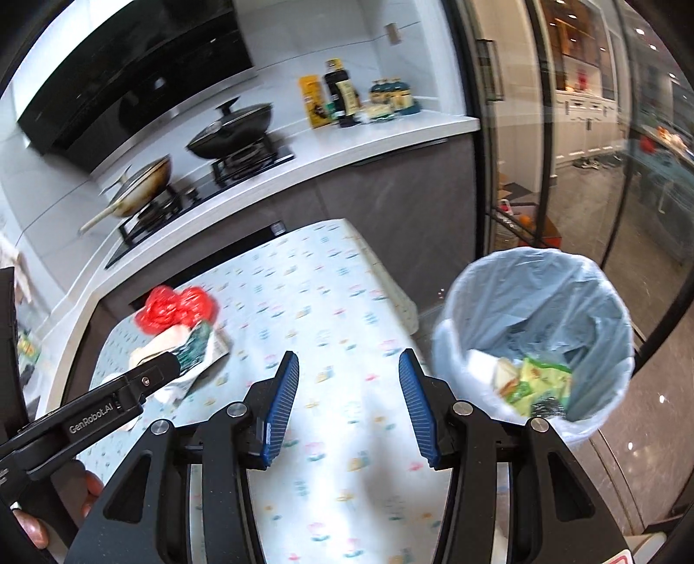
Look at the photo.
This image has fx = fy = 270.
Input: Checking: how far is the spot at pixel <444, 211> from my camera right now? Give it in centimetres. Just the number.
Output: 82.4
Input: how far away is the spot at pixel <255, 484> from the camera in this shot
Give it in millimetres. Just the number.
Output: 196
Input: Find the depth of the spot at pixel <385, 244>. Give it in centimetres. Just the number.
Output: 84.0
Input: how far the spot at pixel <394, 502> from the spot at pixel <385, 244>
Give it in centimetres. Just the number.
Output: 75.3
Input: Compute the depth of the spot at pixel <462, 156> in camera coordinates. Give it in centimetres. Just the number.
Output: 70.5
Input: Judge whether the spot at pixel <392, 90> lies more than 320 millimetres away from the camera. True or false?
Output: true
